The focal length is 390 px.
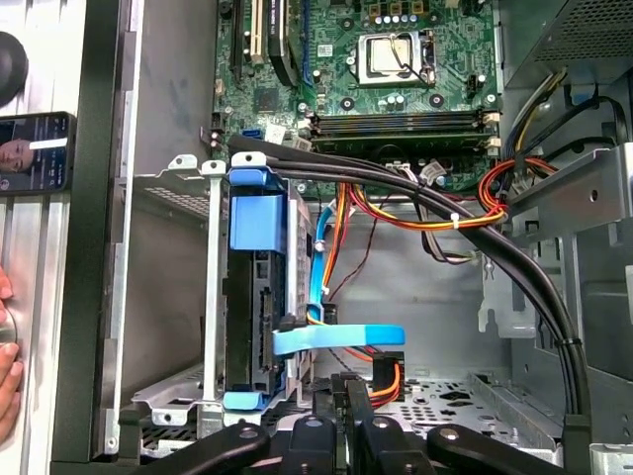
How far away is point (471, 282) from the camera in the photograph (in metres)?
0.322

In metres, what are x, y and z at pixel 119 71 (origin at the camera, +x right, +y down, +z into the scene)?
(-0.097, -0.084, 0.191)

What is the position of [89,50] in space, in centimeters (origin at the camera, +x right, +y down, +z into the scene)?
(-11.2, -9.4, 19.0)

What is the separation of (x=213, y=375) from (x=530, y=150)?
0.286 metres

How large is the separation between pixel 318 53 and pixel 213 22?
0.105m

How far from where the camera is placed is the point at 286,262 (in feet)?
0.647

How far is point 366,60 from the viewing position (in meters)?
0.332

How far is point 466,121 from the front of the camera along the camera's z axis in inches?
12.36

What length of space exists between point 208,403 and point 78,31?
1.343ft

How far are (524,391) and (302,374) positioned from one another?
0.547ft

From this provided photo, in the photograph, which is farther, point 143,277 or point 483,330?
point 483,330

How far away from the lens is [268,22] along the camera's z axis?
278mm

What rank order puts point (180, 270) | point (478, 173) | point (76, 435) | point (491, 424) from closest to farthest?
1. point (76, 435)
2. point (491, 424)
3. point (180, 270)
4. point (478, 173)

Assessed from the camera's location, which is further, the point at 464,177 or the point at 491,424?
the point at 464,177

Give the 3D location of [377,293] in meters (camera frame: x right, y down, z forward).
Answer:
(0.051, 0.043, 0.330)

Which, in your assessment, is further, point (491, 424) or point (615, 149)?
point (491, 424)

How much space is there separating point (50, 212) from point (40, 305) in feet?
0.294

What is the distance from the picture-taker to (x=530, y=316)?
0.259 meters

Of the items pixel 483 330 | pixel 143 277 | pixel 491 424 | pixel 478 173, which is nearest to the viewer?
pixel 491 424

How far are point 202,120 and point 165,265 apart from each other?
13.4 cm

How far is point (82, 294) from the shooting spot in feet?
0.578

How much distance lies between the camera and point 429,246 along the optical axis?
0.272m

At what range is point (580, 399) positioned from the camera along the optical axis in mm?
175
